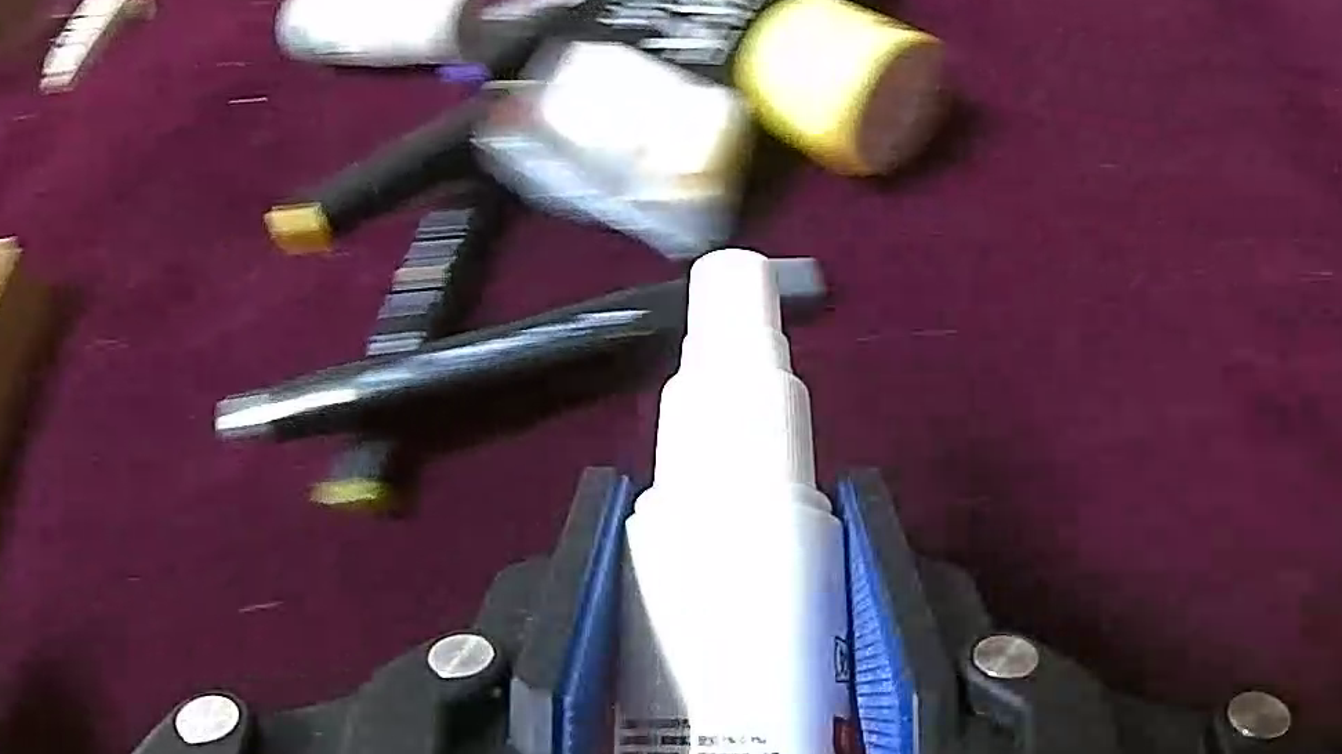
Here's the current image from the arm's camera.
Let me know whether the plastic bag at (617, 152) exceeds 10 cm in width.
No.

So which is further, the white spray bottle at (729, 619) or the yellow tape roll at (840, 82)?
The yellow tape roll.

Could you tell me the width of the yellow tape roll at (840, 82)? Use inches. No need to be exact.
Approximately 2 in.

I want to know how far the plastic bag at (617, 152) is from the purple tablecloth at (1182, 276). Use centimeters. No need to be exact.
Approximately 14 cm.

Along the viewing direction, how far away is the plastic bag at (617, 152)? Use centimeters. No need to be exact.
Approximately 21 cm.

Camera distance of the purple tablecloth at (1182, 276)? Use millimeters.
Approximately 184 mm.

